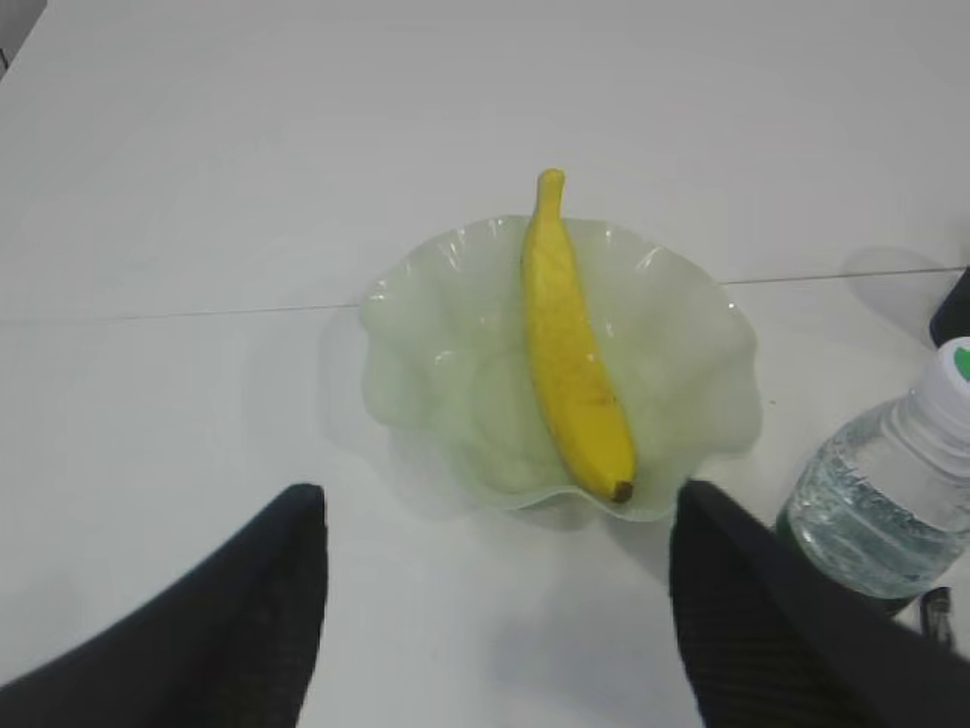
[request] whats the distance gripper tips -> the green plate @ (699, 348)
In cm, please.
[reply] 33.4
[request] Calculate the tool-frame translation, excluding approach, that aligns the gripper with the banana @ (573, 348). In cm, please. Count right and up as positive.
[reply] 4.6, -8.5
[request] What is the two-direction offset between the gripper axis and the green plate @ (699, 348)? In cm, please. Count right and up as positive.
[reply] 11.9, -8.7
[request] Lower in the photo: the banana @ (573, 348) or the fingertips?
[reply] the fingertips
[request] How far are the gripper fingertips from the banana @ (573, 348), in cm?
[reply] 31.1
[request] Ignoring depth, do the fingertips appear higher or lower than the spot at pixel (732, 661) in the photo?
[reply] higher
